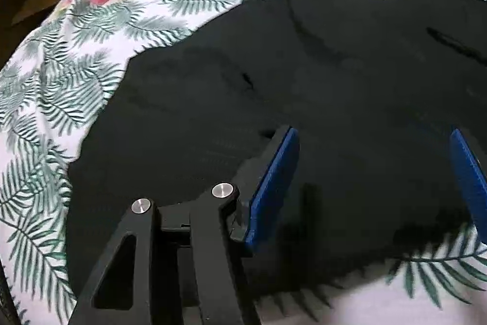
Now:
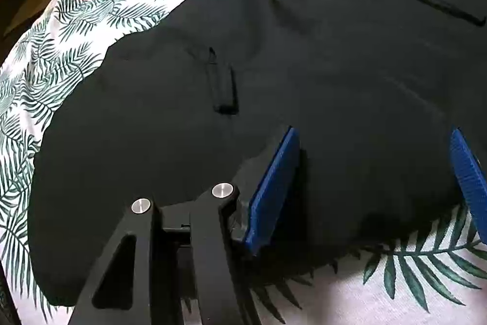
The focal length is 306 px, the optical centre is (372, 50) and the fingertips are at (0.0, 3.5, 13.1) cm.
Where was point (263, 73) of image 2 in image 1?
[289, 98]
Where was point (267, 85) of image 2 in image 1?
[294, 110]
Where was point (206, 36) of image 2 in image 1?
[238, 61]
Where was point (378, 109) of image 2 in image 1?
[391, 130]
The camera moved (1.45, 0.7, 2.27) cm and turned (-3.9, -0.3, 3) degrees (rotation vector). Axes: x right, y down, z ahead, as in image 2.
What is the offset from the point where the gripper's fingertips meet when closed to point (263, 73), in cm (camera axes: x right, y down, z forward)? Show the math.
Match in image 1: (289, 98)
Lens distortion: too large to triangulate
Depth: about 16.2 cm
Right of the camera: about -6.1 cm
Down from the camera: about 1.3 cm
From the fingertips = (right, down, depth) - fingertips = (-6.1, 1.3, 16.2) - (0.0, 3.5, 13.1) = (-6.1, -2.2, 3.1) cm
Between the fingers? no
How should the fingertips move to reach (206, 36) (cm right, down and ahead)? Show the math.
Match in image 1: (238, 61)
Lens distortion: too large to triangulate
Depth: about 18.9 cm
Right of the camera: about -11.5 cm
Down from the camera: about -1.0 cm
From the fingertips = (right, down, depth) - fingertips = (-11.5, -1.0, 18.9) - (0.0, 3.5, 13.1) = (-11.5, -4.5, 5.8) cm
Between the fingers? no
